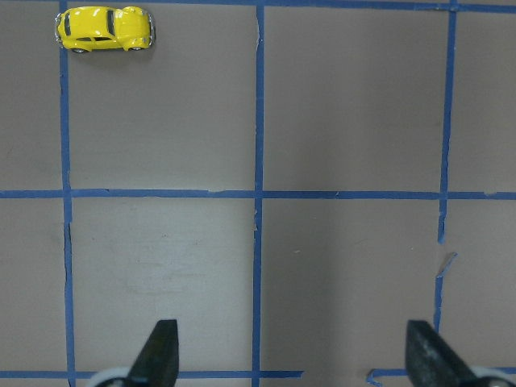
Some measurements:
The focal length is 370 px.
From the wrist camera view, is the car on the gripper's left side? Answer yes or no.
=> yes
What forward distance along the gripper's axis separates the fingertips from the car?
=> 0.290 meters
Where is the car vertically relative to where my hand is pointing, in the wrist camera image?
=> 0.219 meters up
